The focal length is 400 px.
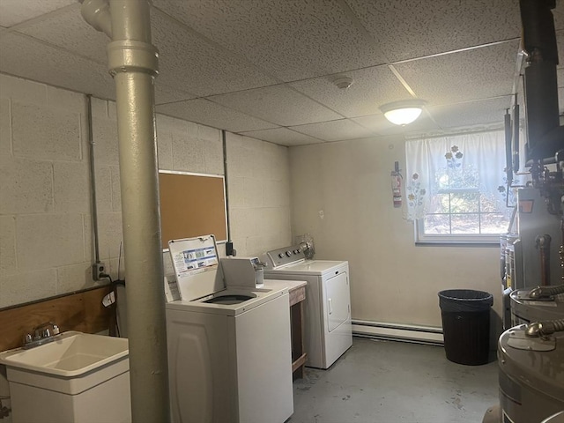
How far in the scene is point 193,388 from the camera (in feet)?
8.54

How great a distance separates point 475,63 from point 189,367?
2503mm

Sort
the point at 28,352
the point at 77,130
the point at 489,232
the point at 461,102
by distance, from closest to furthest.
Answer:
the point at 28,352, the point at 77,130, the point at 461,102, the point at 489,232

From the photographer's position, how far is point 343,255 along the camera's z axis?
187 inches

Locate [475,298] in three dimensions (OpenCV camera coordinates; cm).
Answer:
(192, 86, 402)

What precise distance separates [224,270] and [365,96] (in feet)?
5.56

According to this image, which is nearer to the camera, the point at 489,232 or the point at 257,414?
the point at 257,414

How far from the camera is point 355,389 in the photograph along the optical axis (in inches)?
132

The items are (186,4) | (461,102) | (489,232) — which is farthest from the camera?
(489,232)

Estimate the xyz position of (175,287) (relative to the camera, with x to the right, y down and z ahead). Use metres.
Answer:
(-0.76, 0.55, 2.89)

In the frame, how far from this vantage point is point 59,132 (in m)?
2.37

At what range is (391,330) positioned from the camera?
446 centimetres

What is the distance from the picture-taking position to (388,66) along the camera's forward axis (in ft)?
7.18

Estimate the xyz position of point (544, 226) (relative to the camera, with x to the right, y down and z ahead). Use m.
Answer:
(1.76, 0.10, 2.71)

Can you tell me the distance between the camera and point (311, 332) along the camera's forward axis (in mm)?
3787

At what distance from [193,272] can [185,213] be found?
54cm

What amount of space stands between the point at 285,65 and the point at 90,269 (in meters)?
1.70

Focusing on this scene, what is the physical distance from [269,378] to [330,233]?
7.70ft

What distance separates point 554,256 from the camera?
2676 millimetres

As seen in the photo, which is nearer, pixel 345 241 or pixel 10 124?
pixel 10 124

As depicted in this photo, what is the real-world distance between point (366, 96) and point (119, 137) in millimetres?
2008

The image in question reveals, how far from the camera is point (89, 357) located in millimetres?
2207

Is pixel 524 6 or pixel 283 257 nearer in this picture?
pixel 524 6
